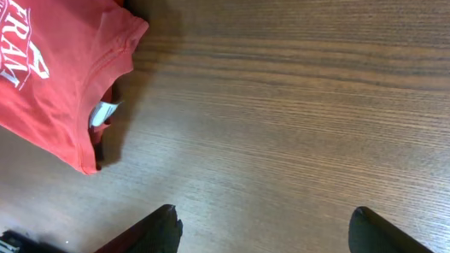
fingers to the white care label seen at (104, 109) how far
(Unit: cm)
That's about 27.0 cm.
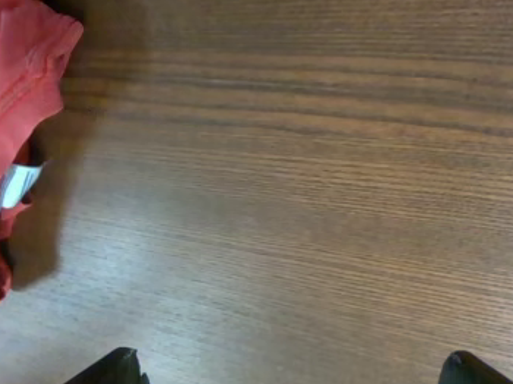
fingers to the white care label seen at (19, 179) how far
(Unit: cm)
That's about 27.3 cm.
